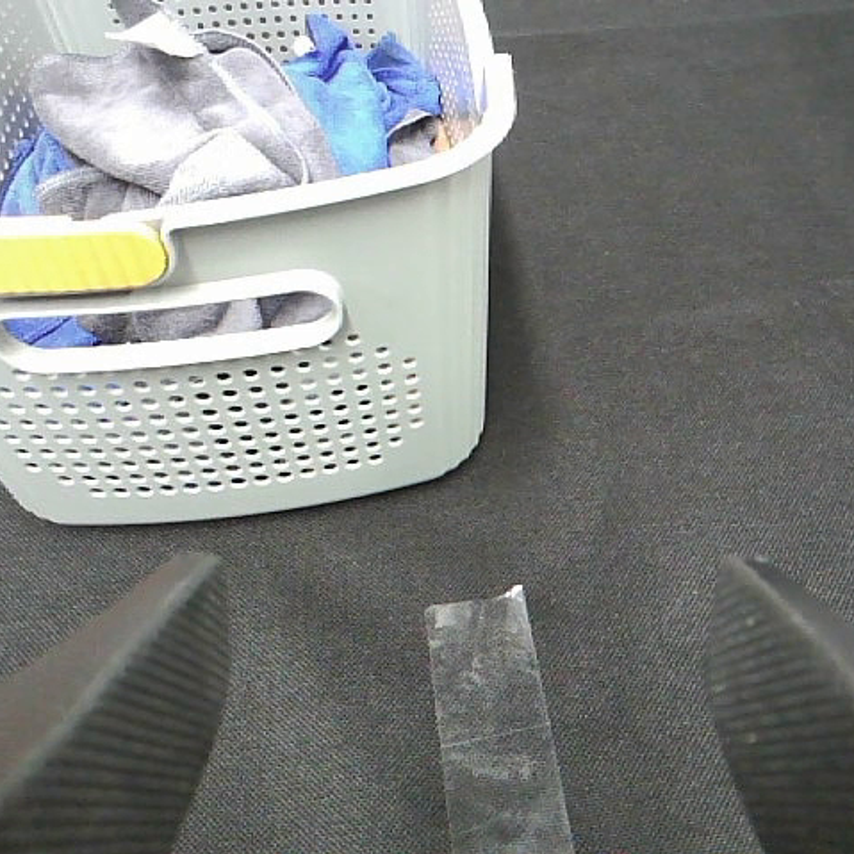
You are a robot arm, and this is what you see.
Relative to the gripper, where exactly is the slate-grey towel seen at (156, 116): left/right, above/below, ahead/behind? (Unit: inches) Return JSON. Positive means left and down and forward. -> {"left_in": 6.0, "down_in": -1.7, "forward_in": 14.3}
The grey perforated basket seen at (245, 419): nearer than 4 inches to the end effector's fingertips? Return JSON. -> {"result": false}
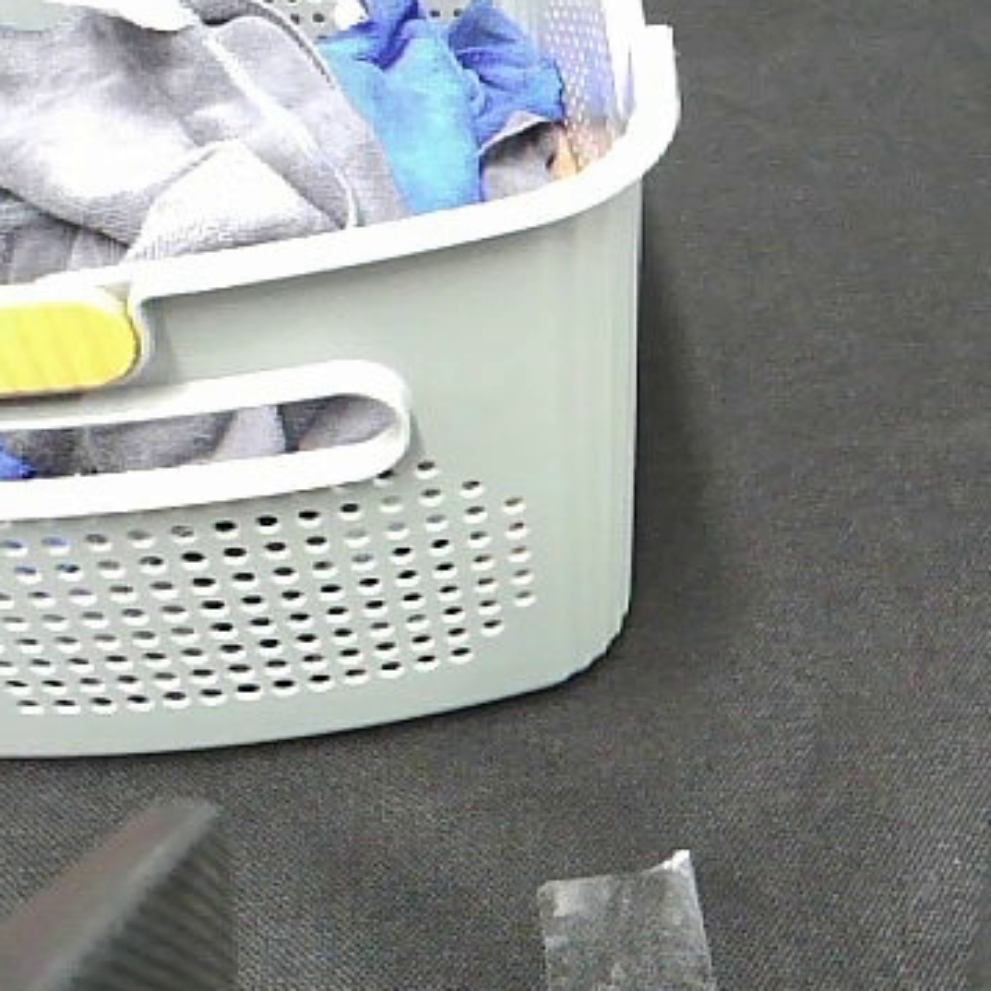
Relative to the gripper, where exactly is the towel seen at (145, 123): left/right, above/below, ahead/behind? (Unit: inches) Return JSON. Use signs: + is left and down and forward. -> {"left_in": 5.7, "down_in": -1.7, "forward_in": 14.3}
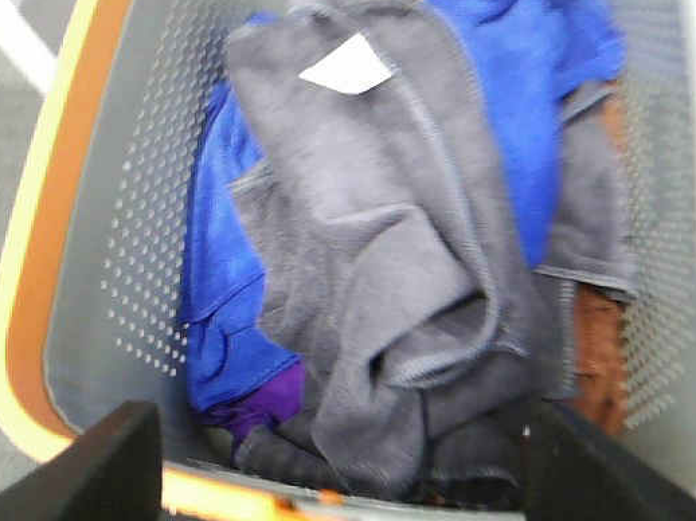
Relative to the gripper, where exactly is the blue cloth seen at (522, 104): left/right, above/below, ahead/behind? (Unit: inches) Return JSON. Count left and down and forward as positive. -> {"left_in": -4.2, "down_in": -1.1, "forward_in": 11.6}
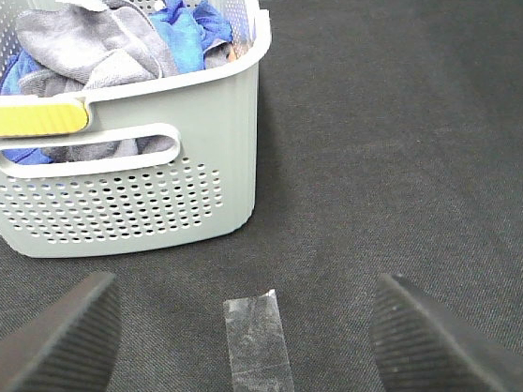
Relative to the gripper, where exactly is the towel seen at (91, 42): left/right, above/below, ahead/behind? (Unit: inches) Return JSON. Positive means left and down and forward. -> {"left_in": 5.7, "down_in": -1.7, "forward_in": 14.4}
